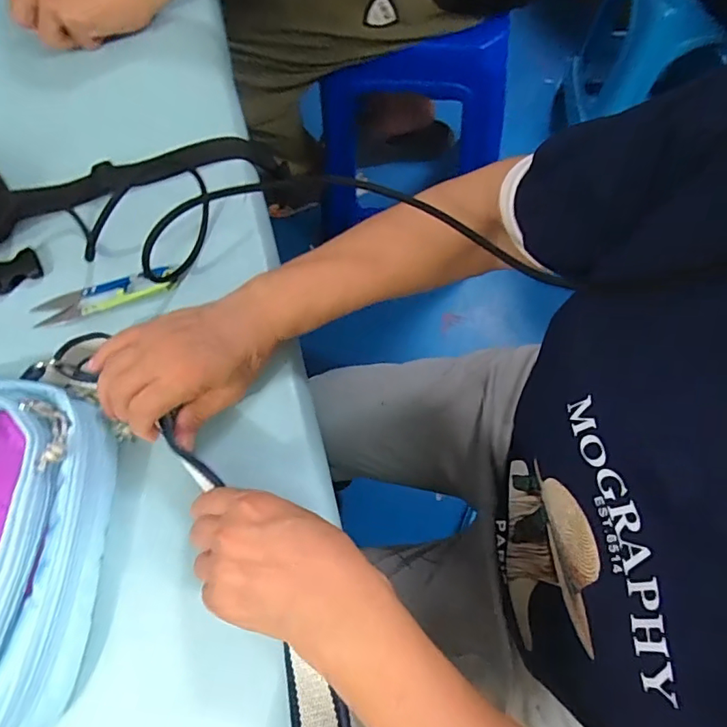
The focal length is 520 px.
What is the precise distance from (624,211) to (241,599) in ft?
0.93

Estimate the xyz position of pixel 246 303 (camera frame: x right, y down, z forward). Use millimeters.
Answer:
(-79, -41, 354)

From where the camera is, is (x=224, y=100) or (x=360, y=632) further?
(x=224, y=100)

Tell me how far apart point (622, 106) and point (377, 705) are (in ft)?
4.26

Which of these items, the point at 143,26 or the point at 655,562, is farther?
the point at 143,26

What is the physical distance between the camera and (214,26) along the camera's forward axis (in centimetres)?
52.9

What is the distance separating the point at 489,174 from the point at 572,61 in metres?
1.25

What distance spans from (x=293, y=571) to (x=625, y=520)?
0.17 m

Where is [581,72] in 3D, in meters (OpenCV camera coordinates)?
(0.579, -0.773, 1.367)

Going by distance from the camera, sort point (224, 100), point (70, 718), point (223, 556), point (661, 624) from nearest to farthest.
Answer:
point (661, 624) < point (223, 556) < point (70, 718) < point (224, 100)

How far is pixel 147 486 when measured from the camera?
36.8cm

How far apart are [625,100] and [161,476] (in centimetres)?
124.4

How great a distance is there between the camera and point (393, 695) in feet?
0.80

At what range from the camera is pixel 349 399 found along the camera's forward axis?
56.7cm

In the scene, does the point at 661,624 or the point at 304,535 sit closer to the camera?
the point at 661,624

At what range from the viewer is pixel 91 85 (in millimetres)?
504

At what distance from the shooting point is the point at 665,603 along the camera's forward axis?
23.0 cm

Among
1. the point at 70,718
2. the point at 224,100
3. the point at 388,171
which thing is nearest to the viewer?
the point at 70,718

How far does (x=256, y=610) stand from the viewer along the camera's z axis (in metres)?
0.27

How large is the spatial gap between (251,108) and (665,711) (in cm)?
88.9

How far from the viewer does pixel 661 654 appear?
0.23 m

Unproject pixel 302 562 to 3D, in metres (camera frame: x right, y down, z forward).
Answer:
(-0.032, 0.103, 0.269)

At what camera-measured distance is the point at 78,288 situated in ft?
1.41
